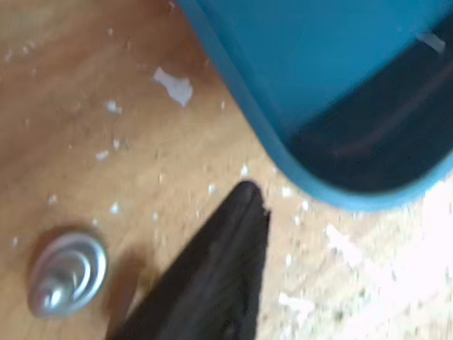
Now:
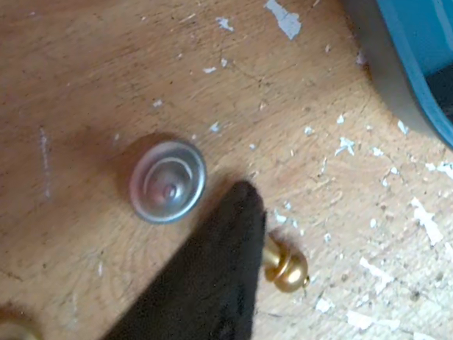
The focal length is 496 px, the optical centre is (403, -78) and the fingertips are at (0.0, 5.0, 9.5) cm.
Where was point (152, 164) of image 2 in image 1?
[50, 261]
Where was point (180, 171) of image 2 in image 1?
[78, 262]
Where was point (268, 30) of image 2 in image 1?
[159, 102]
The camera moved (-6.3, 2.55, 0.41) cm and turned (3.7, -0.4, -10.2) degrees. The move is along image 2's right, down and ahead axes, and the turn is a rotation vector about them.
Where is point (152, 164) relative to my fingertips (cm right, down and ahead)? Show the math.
In image 1: (50, 261)
Lens distortion: small
Corrected for the turn = (50, 261) rotated by (-3.7, 0.4, 10.2) degrees = (-19, 236)
Shift in x = -19 - 152 = -171 px
Pixels from centre = -19 - 403 = -422 px
Depth = (focal length × move right - pixels from centre × move ahead) / shift = (496 × (-6.3) - (-422) × 0.41) / (-171) = (-3124.8 - (-173.02)) / (-171) = -2951.78 / (-171) = 17.3 cm
Right of the camera ≈ -8.8 cm
Down from the camera ≈ 7.9 cm
Offset = (right, down, depth) - fingertips = (-8.8, 7.9, 17.3) - (0.0, 5.0, 9.5) = (-8.8, 2.9, 7.8) cm
Between the fingers? no
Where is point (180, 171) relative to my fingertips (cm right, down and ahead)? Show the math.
In image 1: (78, 262)
Lens distortion: small
Corrected for the turn = (78, 262) rotated by (-3.7, 0.4, 10.2) degrees = (9, 243)
Shift in x = 9 - 180 = -171 px
Pixels from centre = 9 - 403 = -394 px
Depth = (focal length × move right - pixels from centre × move ahead) / shift = (496 × (-6.3) - (-394) × 0.41) / (-171) = (-3124.8 - (-161.54)) / (-171) = -2963.26 / (-171) = 17.3 cm
Right of the camera ≈ -7.8 cm
Down from the camera ≈ 8.1 cm
Offset = (right, down, depth) - fingertips = (-7.8, 8.1, 17.3) - (0.0, 5.0, 9.5) = (-7.8, 3.1, 7.8) cm
Between the fingers? no
